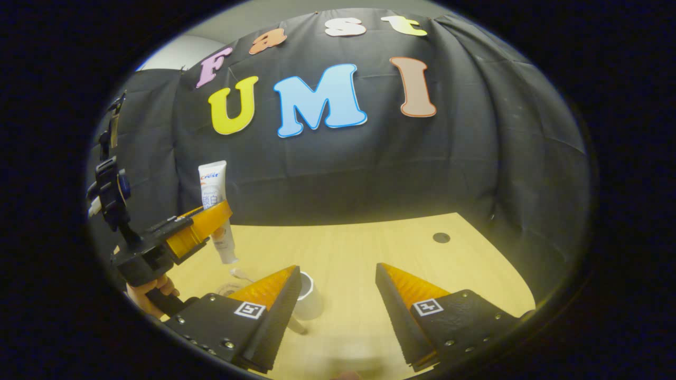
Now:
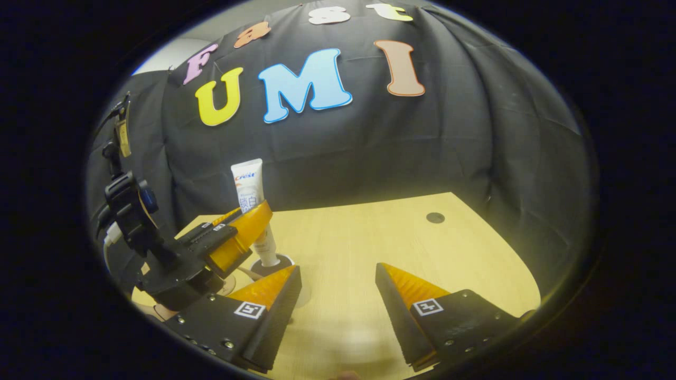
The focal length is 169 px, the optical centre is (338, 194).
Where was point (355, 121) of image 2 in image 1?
[368, 141]
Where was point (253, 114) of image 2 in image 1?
[267, 127]
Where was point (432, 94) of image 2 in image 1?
[443, 114]
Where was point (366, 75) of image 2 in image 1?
[381, 94]
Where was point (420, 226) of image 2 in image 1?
[427, 246]
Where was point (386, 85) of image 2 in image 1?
[399, 105]
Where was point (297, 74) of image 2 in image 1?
[313, 88]
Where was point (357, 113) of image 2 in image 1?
[371, 133]
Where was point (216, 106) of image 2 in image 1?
[230, 115]
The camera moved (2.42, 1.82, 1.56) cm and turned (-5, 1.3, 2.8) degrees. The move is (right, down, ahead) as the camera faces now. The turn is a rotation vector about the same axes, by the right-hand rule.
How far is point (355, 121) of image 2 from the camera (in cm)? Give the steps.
Same point in image 1: (368, 141)
Lens distortion: too large to triangulate
Depth by eye: about 53.4 cm
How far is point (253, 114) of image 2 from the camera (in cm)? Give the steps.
Same point in image 1: (267, 127)
Lens distortion: too large to triangulate
Depth by eye: about 55.9 cm
